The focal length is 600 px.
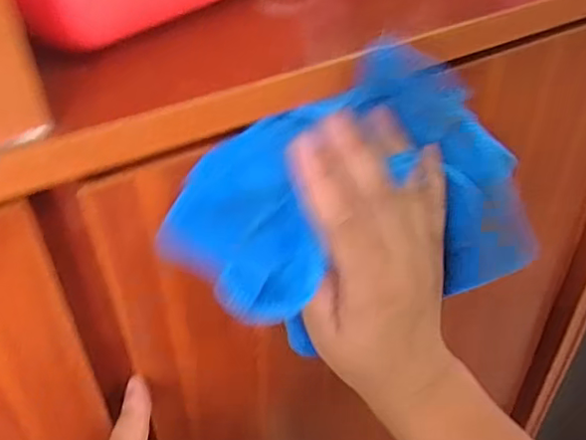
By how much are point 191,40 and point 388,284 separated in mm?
152

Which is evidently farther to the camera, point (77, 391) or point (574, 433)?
point (574, 433)

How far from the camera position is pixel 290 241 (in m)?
0.28

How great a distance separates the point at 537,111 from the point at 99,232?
0.28 meters

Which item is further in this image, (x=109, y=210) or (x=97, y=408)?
(x=97, y=408)

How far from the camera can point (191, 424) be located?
389 mm

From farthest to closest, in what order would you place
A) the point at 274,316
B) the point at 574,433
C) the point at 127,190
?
the point at 574,433, the point at 274,316, the point at 127,190

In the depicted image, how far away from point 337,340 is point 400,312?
3.8cm

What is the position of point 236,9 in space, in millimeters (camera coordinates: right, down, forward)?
(-29, -107, 304)

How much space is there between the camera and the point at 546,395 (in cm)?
66.6

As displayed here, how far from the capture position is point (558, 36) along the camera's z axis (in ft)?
1.17

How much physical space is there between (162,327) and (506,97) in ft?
0.79

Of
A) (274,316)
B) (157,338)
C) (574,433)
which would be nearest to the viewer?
(274,316)

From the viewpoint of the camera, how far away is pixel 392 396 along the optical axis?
33.0 cm

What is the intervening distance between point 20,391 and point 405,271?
0.659ft

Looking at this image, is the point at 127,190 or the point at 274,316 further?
the point at 274,316

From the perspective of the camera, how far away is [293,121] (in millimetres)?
271

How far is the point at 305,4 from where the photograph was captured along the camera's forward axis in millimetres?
328

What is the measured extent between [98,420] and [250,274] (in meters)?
0.14

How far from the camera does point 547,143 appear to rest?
0.41 metres

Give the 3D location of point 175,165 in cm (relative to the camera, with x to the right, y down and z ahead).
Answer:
(-5.2, -2.4, 26.6)

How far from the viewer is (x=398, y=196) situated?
0.30 m

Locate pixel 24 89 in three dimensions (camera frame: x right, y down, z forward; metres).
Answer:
(-0.093, -0.045, 0.207)
